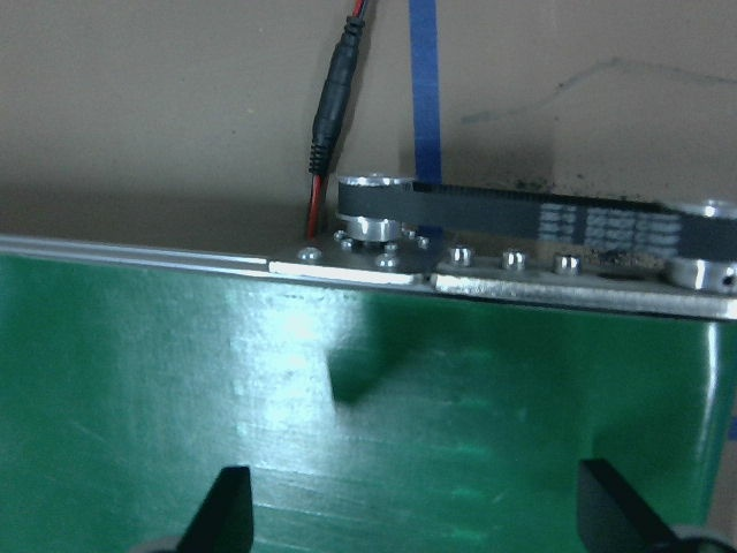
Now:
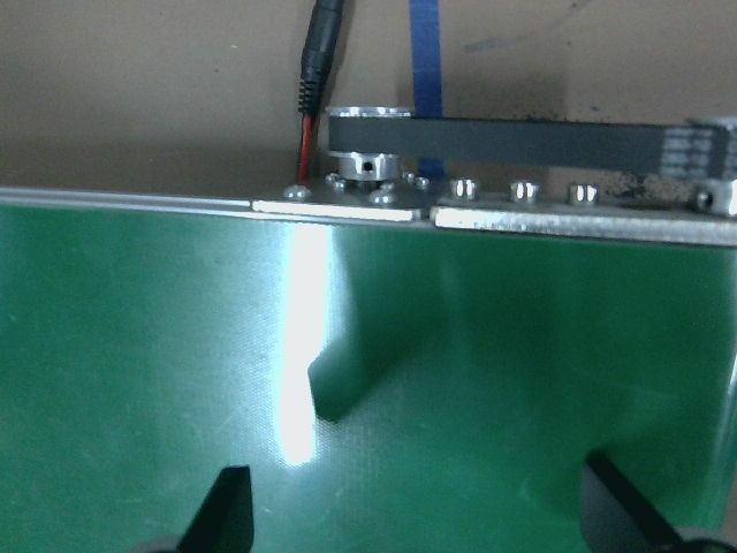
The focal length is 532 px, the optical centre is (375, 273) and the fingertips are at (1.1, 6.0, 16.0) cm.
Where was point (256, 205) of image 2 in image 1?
[272, 266]
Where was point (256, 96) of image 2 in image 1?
[270, 155]
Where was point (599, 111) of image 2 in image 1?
[584, 178]
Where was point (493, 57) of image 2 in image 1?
[488, 128]
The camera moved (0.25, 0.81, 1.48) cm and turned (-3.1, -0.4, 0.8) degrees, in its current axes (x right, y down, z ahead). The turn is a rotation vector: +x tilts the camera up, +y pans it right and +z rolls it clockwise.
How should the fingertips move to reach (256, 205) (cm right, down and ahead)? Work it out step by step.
In image 1: (272, 266)
Lens distortion: small
Without the rotation = (272, 266) rotated by (3.1, 0.4, -0.8) degrees = (275, 239)
Disparity in y = 239 - 205 = 34 px
Pixels from centre = 239 - 273 = -34 px
Depth = (focal length * move down - pixels from centre * move ahead) / disparity = (532 * 0.81 - (-34) * 1.48) / 34 = (430.92 - (-50.32)) / 34 = 481.24 / 34 = 14.2 cm
Right of the camera = (x - centre x) * depth / focal length = (256 - 375) * 14.2 / 532 = -3.2 cm
Down from the camera = (y - centre y) * depth / focal length = (205 - 273) * 14.2 / 532 = -1.8 cm
Offset = (right, down, depth) - fingertips = (-3.2, -1.8, 14.2) - (1.1, 6.0, 16.0) = (-4.3, -7.8, -1.8) cm
Is that point where the fingertips would close? no
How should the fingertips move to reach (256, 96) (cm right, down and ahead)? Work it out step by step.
In image 1: (270, 155)
Lens distortion: small
Without the rotation = (270, 155) rotated by (3.1, 0.4, -0.8) degrees = (271, 126)
Disparity in y = 126 - 96 = 30 px
Pixels from centre = 126 - 273 = -147 px
Depth = (focal length * move down - pixels from centre * move ahead) / disparity = (532 * 0.81 - (-147) * 1.48) / 30 = (430.92 - (-217.56)) / 30 = 648.48 / 30 = 21.6 cm
Right of the camera = (x - centre x) * depth / focal length = (256 - 375) * 21.6 / 532 = -4.8 cm
Down from the camera = (y - centre y) * depth / focal length = (96 - 273) * 21.6 / 532 = -7.2 cm
Offset = (right, down, depth) - fingertips = (-4.8, -7.2, 21.6) - (1.1, 6.0, 16.0) = (-5.9, -13.2, 5.6) cm
Is that point where the fingertips would close? no
